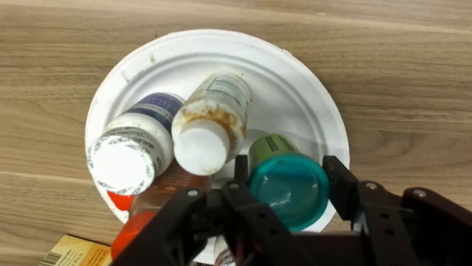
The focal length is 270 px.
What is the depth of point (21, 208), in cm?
28.8
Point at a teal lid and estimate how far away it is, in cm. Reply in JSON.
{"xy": [289, 183], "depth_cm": 15.4}
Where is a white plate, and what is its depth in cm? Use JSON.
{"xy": [294, 111], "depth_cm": 21.4}
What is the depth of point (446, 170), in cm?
22.7
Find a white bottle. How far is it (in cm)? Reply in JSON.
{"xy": [210, 120], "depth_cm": 13.8}
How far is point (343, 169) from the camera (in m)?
0.144
